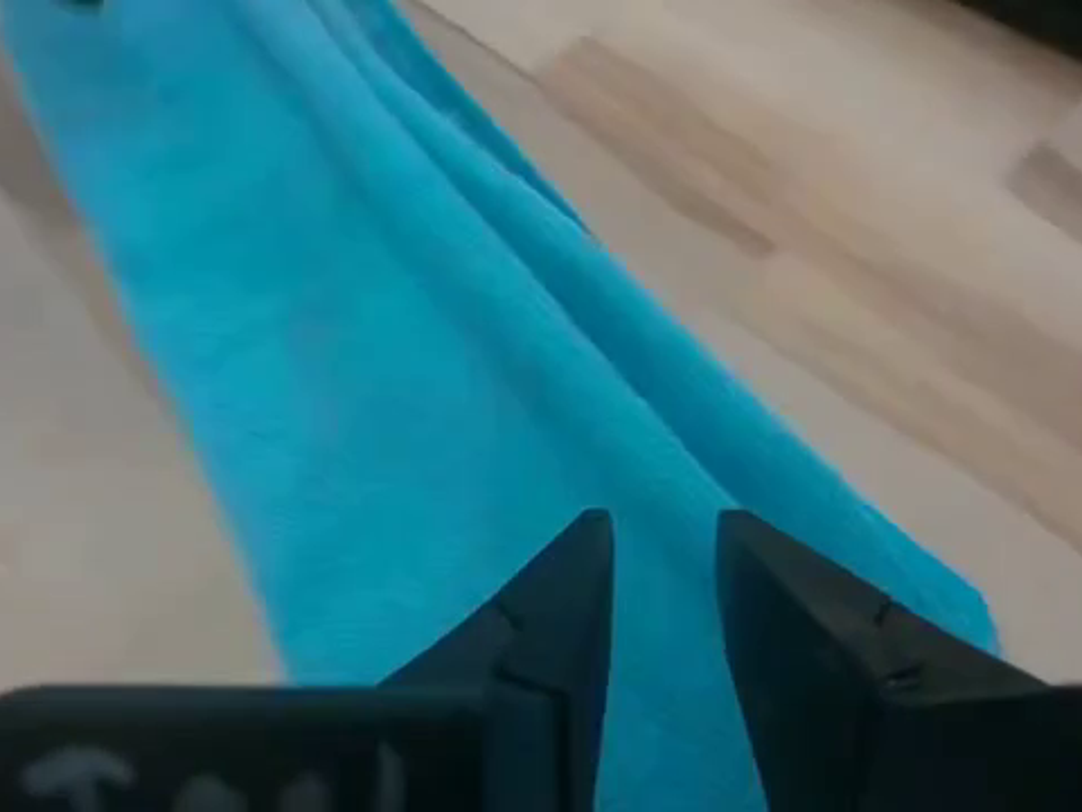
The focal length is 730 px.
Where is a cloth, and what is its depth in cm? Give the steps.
Pixel: (438, 384)
Edge pixels: (251, 571), (587, 234)
Apparent size = √((587 - 251)² + (571 - 234)²) = 476 px
Real size ≈ 10.6 cm
Depth = focal length · real size / apparent size = 730 · 10.6 / 476 = 16.3 cm
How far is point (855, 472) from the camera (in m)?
0.149
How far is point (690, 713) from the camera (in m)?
0.130
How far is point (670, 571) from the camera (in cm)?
14.2
